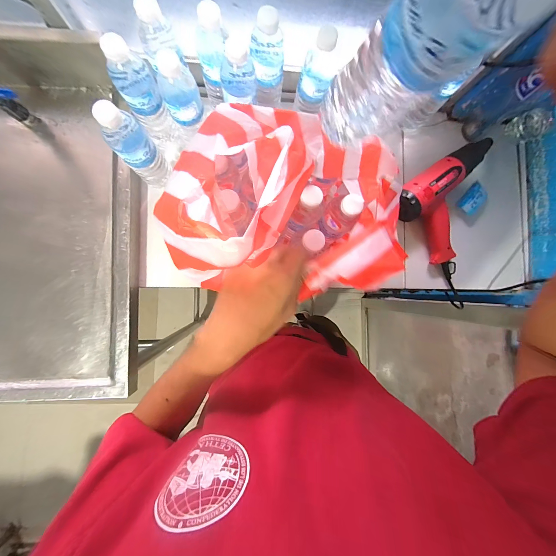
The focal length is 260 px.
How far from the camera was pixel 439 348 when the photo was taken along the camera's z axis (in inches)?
60.95

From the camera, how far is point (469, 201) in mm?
592

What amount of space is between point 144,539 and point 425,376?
1804 millimetres

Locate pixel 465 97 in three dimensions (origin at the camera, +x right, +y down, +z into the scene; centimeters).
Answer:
(42.2, -40.7, 57.8)

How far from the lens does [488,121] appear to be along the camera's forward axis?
0.588m

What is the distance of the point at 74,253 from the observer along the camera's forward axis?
0.498m

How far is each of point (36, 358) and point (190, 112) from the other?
54.0 centimetres

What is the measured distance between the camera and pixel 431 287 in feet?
2.000

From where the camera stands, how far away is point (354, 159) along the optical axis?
360 millimetres

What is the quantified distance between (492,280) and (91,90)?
3.213 ft

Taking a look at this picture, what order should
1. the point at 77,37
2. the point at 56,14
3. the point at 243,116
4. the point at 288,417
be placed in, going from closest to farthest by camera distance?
1. the point at 288,417
2. the point at 243,116
3. the point at 56,14
4. the point at 77,37

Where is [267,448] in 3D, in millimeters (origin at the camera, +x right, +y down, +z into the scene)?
(-10, 161, 242)

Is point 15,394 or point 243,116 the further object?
point 15,394

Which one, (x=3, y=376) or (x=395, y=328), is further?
(x=395, y=328)

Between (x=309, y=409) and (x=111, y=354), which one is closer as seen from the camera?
(x=309, y=409)

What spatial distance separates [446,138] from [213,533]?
31.42 inches

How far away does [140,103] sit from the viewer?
42.9cm

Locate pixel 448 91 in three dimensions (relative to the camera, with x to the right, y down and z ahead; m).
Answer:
(0.320, -0.349, 0.480)

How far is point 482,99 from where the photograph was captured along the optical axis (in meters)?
0.576

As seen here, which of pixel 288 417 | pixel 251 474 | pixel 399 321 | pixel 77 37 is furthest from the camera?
pixel 399 321

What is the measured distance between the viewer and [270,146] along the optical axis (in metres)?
0.267

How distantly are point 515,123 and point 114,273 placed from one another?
98.0 centimetres

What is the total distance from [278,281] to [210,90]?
462mm
